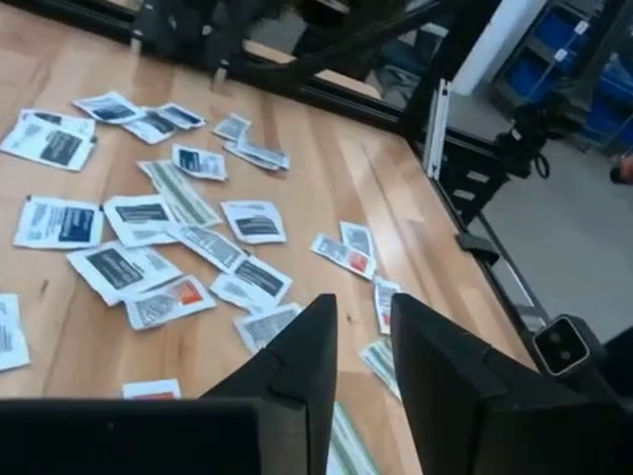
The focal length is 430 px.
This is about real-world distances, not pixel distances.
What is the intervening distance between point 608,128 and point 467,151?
4.372 meters

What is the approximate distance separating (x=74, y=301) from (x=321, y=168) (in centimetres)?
31.6

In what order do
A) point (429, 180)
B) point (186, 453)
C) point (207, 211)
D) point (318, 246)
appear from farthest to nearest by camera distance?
point (429, 180) → point (318, 246) → point (207, 211) → point (186, 453)

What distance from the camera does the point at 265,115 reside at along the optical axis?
55.3cm

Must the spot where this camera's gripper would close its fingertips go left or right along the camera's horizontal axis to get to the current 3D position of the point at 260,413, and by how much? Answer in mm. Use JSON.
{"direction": "left", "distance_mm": 17}

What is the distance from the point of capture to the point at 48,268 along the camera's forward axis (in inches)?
10.79

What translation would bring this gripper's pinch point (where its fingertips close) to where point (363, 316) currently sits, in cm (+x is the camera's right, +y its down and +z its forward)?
(2.7, 4.6, 24.8)

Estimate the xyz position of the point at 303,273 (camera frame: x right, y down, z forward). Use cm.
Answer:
(-1.0, 3.1, 36.6)

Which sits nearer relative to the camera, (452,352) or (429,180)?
(452,352)

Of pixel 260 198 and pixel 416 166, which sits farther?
pixel 416 166

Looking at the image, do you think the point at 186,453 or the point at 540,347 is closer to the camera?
the point at 186,453

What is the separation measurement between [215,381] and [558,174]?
13.684ft

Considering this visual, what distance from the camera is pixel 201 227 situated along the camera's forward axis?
35.4 centimetres

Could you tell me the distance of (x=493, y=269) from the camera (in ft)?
1.644

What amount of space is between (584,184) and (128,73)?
433.7 cm

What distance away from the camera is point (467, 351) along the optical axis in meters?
0.072

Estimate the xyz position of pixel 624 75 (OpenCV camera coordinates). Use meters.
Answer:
(2.841, -1.489, 3.839)

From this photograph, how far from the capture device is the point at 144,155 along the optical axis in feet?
1.299

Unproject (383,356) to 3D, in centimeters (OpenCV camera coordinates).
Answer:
(5.2, 9.3, 33.2)

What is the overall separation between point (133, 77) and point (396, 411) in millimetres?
446

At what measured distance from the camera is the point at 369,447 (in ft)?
0.888

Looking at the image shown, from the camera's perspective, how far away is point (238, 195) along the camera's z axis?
16.02 inches

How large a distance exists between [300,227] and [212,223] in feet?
0.282

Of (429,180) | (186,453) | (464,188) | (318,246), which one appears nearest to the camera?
(186,453)

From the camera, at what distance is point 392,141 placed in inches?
26.29

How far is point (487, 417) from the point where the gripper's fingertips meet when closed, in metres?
0.054

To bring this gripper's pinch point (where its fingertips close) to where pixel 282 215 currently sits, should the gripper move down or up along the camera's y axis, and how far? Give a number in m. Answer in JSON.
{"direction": "up", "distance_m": 0.041}
